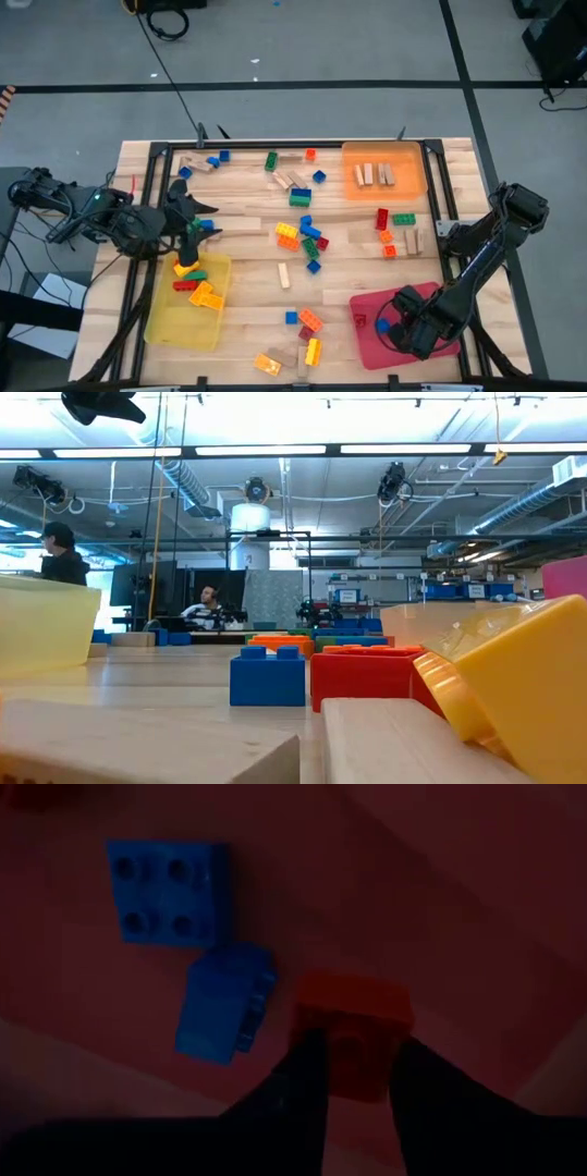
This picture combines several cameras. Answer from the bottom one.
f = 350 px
| distance from fingertips to the small red block at (349, 1019) | 0.6 inches |
